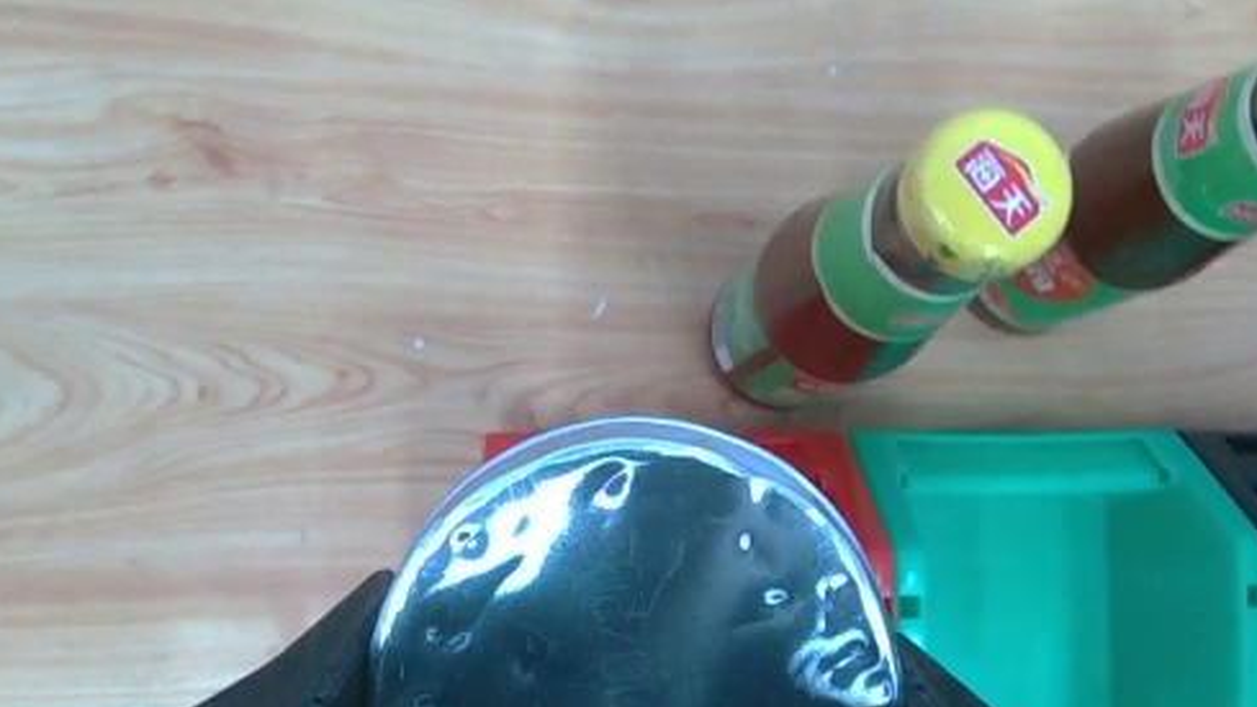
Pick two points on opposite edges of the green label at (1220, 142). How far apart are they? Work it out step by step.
Actual size ~ 3.9 cm
Opposite edges: (1198, 88), (1256, 231)
Size in the image = sqrt((1256 - 1198)**2 + (231 - 88)**2) = 154 px
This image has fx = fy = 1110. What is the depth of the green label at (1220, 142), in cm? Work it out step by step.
Distance from the camera = focal length * actual size / size in the image = 1110 * 3.9 / 154 = 28.1 cm
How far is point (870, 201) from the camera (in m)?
0.248
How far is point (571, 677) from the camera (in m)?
0.112
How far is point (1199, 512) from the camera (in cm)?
36.1
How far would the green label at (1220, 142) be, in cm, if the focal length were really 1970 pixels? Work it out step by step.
Distance from the camera = focal length * actual size / size in the image = 1970 * 3.9 / 154 = 49.9 cm
